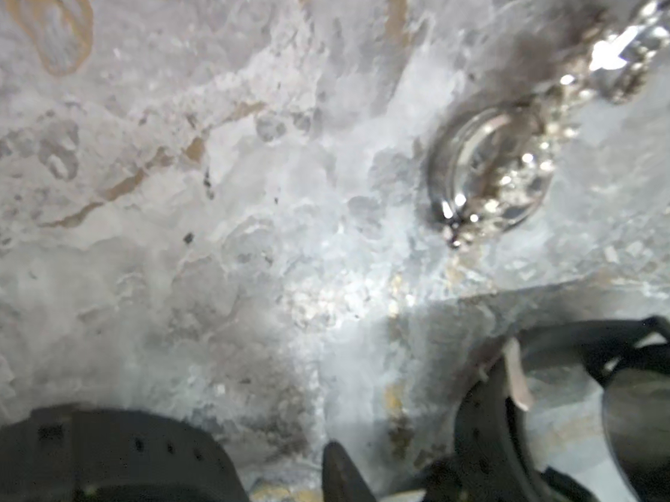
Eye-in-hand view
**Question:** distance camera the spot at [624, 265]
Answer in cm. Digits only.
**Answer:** 12.3

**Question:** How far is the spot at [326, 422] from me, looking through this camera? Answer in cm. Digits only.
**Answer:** 10.4

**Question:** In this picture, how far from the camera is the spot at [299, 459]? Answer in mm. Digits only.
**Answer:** 104

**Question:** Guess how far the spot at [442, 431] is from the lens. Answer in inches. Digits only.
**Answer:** 4.7

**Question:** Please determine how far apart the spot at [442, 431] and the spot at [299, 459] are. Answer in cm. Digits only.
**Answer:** 4.0

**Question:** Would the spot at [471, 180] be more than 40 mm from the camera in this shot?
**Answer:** yes

